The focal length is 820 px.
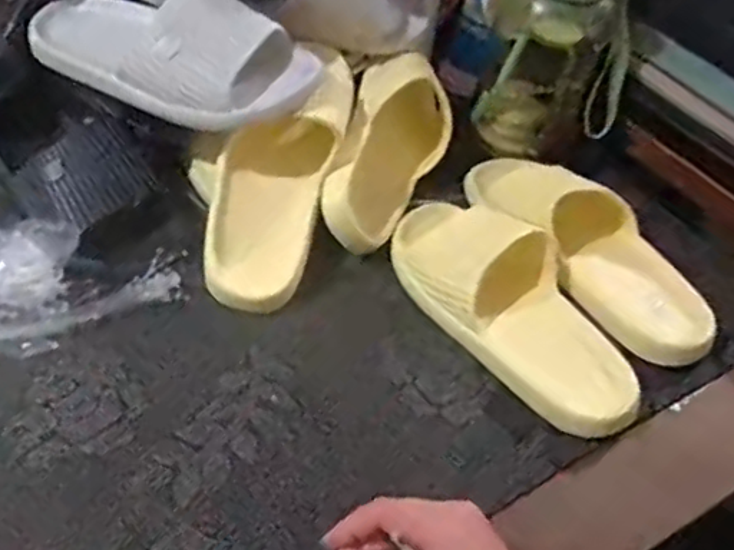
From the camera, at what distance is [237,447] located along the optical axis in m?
0.568

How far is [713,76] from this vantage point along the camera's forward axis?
761 millimetres

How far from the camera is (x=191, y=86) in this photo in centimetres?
63.5

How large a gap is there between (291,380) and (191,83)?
24.4cm

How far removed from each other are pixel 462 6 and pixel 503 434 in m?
0.460

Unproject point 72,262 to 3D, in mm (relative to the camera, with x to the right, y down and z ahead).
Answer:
(-240, -10, 652)

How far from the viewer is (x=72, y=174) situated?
0.681m

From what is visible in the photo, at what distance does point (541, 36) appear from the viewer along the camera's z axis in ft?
2.466

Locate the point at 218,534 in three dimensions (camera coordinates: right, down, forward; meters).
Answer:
(-0.096, 0.168, 0.523)

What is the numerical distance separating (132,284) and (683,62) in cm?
52.9

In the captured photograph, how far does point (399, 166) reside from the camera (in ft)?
2.576

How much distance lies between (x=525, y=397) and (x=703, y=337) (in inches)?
6.28

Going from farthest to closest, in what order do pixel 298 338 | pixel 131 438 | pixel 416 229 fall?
1. pixel 416 229
2. pixel 298 338
3. pixel 131 438

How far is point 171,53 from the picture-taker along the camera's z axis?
0.630m

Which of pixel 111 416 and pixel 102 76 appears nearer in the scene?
pixel 111 416

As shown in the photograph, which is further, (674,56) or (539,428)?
(674,56)

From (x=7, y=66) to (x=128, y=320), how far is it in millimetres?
324

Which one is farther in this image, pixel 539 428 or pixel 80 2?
pixel 80 2

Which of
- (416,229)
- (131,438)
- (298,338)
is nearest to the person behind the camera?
(131,438)

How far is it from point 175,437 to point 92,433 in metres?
0.058

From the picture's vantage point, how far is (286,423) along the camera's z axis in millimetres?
590

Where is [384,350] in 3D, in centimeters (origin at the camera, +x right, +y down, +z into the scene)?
(1.3, 5.9, 64.5)

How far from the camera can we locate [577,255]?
0.690m
